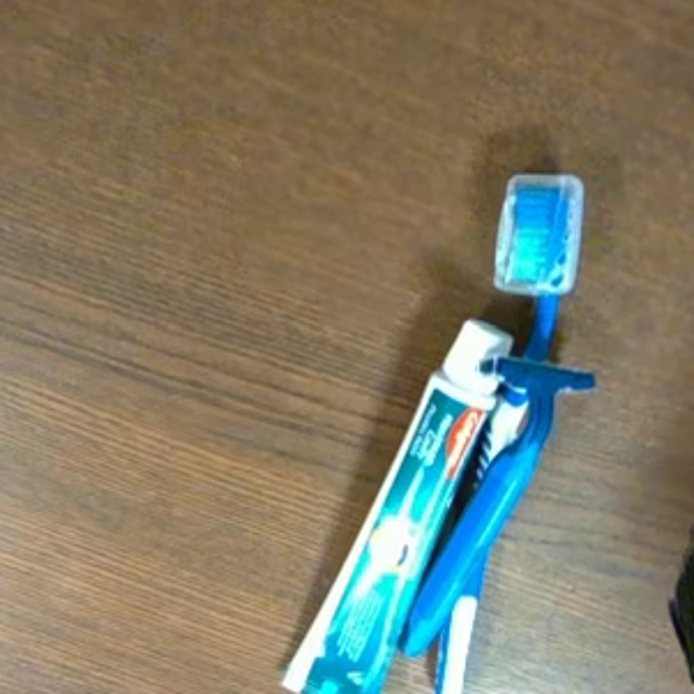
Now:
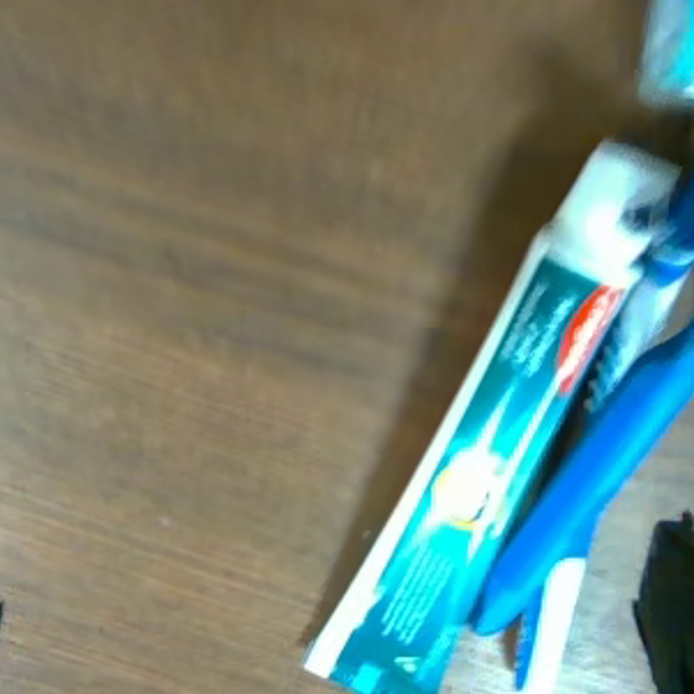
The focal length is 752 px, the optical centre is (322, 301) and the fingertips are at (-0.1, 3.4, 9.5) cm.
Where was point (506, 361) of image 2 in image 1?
[414, 455]
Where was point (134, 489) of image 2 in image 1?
[165, 549]
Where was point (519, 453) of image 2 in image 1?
[425, 519]
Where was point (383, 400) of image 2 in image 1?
[339, 484]
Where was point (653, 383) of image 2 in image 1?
[506, 471]
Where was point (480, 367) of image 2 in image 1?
[399, 460]
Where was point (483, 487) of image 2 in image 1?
[402, 543]
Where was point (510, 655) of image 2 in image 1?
[432, 676]
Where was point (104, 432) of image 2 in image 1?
[147, 506]
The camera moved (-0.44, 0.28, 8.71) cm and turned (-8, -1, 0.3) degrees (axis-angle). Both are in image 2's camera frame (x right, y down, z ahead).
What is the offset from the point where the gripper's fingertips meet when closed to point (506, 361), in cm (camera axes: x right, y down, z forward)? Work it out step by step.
In image 1: (414, 455)
Lens distortion: small
Corrected for the turn = (414, 455) rotated by (8, 1, -0.3) degrees = (426, 348)
Disparity in x = 426 - 506 = -80 px
Pixels from centre = 426 - 322 = 104 px
Depth = (focal length × move right - pixels from centre × move ahead) / disparity = (752 × (-0.44) - 104 × 8.71) / (-80) = (-330.88 - 905.84) / (-80) = -1236.72 / (-80) = 15.5 cm
Right of the camera = (x - centre x) × depth / focal length = (506 - 322) × 15.5 / 752 = 3.8 cm
Down from the camera = (y - centre y) × depth / focal length = (361 - 301) × 15.5 / 752 = 1.2 cm
Offset = (right, down, depth) - fingertips = (3.8, 1.2, 15.5) - (-0.1, 3.4, 9.5) = (3.9, -2.2, 6.0) cm
Would closing now pinch that exact spot? no
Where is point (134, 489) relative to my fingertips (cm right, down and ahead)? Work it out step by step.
In image 1: (165, 549)
Lens distortion: small
Corrected for the turn = (165, 549) rotated by (8, 1, -0.3) degrees = (185, 437)
Disparity in y = 437 - 489 = -52 px
Pixels from centre = 437 - 301 = 136 px
Depth = (focal length × move down - pixels from centre × move ahead) / disparity = (752 × 0.28 - 136 × 8.71) / (-52) = (210.56 - 1184.56) / (-52) = -974 / (-52) = 18.7 cm
Right of the camera = (x - centre x) × depth / focal length = (134 - 322) × 18.7 / 752 = -4.7 cm
Down from the camera = (y - centre y) × depth / focal length = (489 - 301) × 18.7 / 752 = 4.7 cm
Offset = (right, down, depth) - fingertips = (-4.7, 4.7, 18.7) - (-0.1, 3.4, 9.5) = (-4.6, 1.3, 9.2) cm
Would closing now pinch that exact spot? no
